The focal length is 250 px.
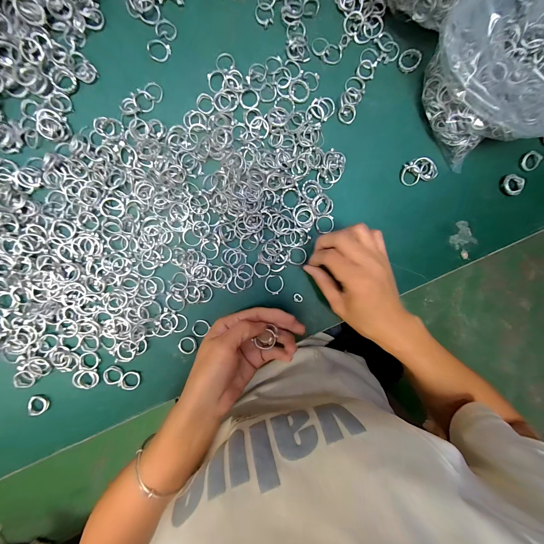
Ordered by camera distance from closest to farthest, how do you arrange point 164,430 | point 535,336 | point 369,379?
point 164,430 → point 369,379 → point 535,336

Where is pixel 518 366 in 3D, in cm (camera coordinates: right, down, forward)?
(105.6, 40.4, 107.0)

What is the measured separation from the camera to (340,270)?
0.233 m

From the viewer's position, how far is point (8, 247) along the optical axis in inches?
10.55

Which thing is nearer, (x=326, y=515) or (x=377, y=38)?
(x=326, y=515)

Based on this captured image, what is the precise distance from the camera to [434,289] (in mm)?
1001

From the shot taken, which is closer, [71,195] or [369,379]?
[71,195]

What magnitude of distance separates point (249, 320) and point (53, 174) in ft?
0.861

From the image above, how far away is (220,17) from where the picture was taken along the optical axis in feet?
0.911

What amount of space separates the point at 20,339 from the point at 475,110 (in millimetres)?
548

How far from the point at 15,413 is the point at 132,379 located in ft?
0.434

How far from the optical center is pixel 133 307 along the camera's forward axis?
0.282m

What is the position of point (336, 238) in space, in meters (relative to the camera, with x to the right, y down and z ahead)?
(0.062, -0.032, 0.240)

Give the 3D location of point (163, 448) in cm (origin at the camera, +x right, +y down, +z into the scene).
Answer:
(-10.2, 16.5, 23.3)

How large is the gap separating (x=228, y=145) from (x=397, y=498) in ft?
1.078

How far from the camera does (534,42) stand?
22.0cm

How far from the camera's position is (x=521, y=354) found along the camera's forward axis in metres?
1.080

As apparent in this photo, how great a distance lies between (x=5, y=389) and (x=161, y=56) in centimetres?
40.5

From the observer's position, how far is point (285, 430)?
0.681 feet

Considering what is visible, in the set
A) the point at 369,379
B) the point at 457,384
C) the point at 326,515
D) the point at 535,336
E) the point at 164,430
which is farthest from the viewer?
the point at 535,336

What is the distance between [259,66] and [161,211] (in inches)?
7.73

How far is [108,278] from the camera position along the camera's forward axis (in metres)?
0.279

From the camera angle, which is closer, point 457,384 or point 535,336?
point 457,384
